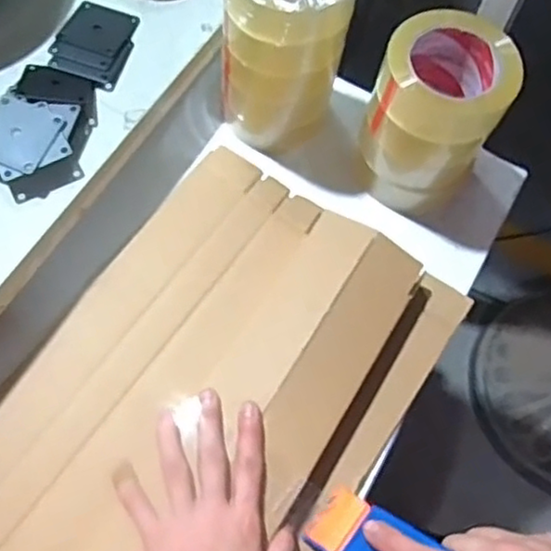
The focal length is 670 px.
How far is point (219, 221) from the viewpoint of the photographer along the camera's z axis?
657mm

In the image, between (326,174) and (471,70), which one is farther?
(326,174)

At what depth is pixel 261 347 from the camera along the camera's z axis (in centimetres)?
59.5

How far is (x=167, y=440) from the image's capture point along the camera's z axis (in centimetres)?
53.0

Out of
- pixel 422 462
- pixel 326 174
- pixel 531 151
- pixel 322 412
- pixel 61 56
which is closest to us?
pixel 322 412

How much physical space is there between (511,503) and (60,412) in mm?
1077

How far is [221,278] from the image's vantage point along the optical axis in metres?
0.627

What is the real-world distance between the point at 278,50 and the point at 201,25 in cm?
10.7

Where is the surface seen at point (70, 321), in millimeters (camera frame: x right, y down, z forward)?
(-190, 43, 608)

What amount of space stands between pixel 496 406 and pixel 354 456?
832 millimetres

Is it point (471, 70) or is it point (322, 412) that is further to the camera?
point (471, 70)

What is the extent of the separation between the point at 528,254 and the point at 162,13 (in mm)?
1108

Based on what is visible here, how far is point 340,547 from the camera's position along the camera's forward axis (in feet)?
1.574

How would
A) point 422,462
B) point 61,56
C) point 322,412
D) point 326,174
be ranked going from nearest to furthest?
point 322,412 < point 61,56 < point 326,174 < point 422,462

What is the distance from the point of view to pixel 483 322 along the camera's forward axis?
1460 mm

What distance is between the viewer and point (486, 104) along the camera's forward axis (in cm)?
58.8

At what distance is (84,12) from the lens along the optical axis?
64.3cm

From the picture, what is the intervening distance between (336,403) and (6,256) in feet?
0.985

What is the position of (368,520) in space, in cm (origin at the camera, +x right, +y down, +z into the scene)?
(6.5, 17.3, 47.4)

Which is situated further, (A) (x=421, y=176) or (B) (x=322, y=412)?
(A) (x=421, y=176)

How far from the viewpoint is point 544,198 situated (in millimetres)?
1579

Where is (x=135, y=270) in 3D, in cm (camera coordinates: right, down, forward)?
(-13.3, -0.5, 63.1)
